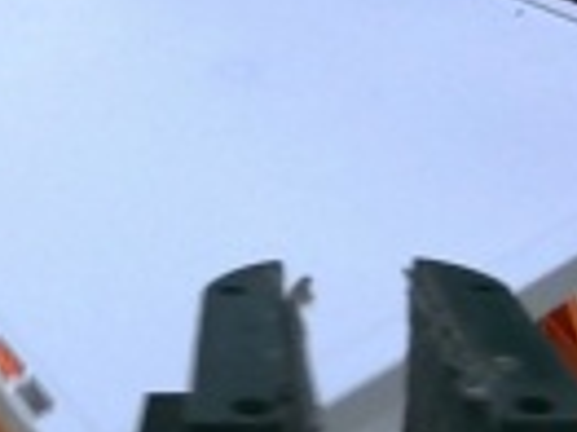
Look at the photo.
farther one between the surface at x=196, y=416 and the surface at x=15, y=319: The surface at x=15, y=319.
farther one between the surface at x=358, y=341 and the surface at x=495, y=306: The surface at x=358, y=341.
farther one between the surface at x=521, y=209 and the surface at x=99, y=24: The surface at x=99, y=24.
the surface at x=420, y=253 depth: 222 millimetres.
the surface at x=420, y=253 ↔ the surface at x=99, y=24 distance: 161 millimetres.
